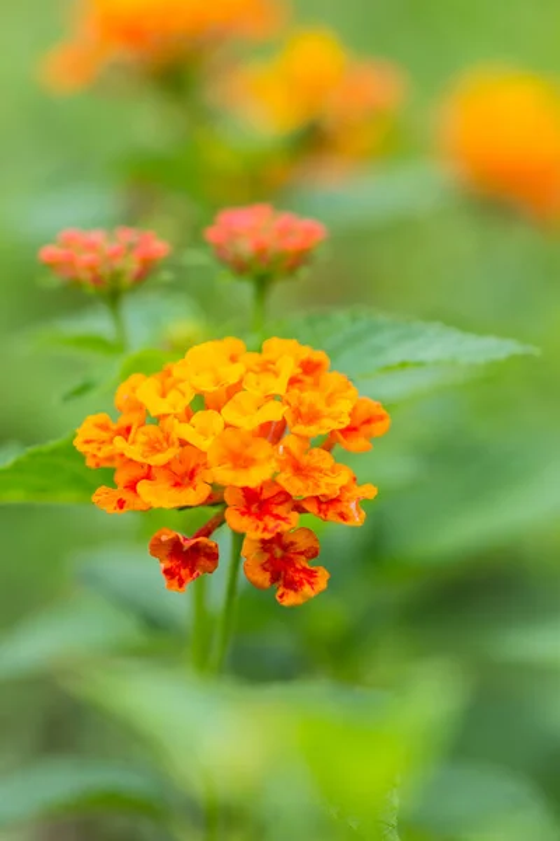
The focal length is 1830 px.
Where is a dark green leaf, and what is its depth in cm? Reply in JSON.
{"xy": [394, 344], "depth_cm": 23.8}
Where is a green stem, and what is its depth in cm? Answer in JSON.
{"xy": [228, 607], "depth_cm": 22.6}
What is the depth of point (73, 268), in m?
0.252
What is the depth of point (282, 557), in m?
0.212
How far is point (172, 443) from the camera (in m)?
0.214
